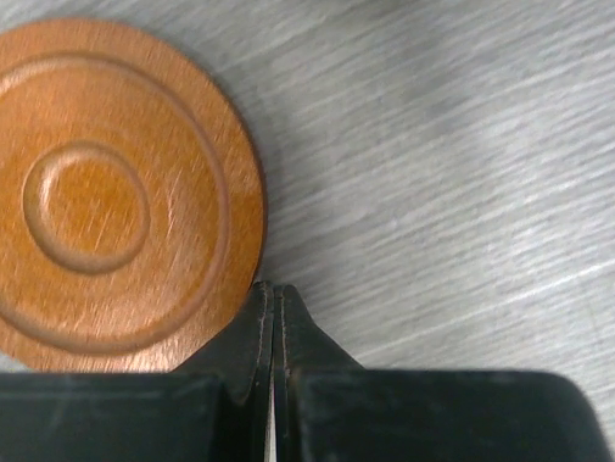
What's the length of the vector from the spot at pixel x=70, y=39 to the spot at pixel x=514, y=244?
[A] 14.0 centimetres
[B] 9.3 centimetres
[A] 14.0 centimetres

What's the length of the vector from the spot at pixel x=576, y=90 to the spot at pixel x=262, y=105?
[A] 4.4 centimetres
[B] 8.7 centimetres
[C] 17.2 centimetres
[B] 8.7 centimetres

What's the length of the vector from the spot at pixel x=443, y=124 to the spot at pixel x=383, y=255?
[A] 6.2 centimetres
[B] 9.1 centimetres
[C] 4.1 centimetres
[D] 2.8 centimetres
[C] 4.1 centimetres

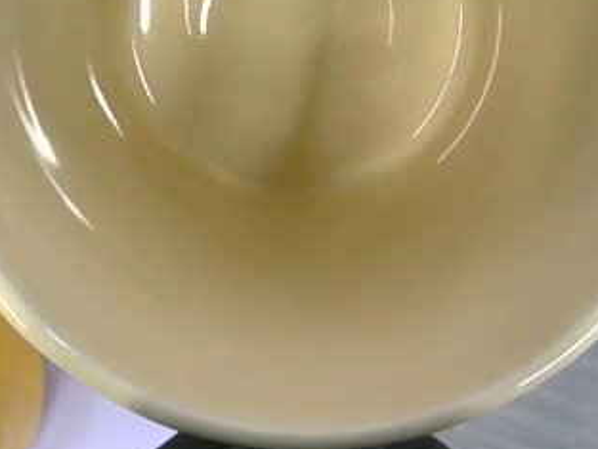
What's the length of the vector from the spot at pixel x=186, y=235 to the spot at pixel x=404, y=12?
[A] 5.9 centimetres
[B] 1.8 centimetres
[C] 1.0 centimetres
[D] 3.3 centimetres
[A] 5.9 centimetres

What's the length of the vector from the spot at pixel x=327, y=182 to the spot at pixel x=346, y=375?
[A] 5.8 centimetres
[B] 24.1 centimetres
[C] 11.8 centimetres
[A] 5.8 centimetres

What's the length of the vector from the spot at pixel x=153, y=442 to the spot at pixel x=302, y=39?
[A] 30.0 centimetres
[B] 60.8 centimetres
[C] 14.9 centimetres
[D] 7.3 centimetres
[C] 14.9 centimetres

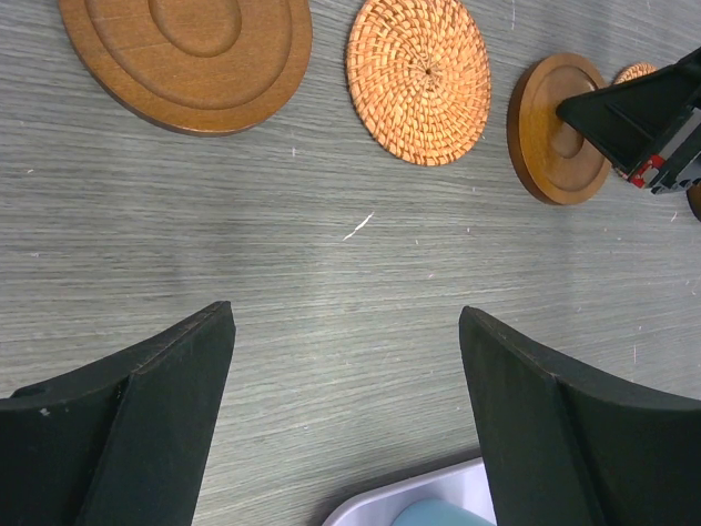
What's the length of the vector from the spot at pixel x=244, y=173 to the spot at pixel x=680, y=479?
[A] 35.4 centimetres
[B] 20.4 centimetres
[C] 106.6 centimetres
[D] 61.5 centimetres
[B] 20.4 centimetres

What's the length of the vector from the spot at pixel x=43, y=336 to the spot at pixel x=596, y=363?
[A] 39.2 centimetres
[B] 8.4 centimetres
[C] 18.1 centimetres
[A] 39.2 centimetres

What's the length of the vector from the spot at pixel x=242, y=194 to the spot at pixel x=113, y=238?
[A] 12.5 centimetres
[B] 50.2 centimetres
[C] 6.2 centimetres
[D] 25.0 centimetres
[C] 6.2 centimetres

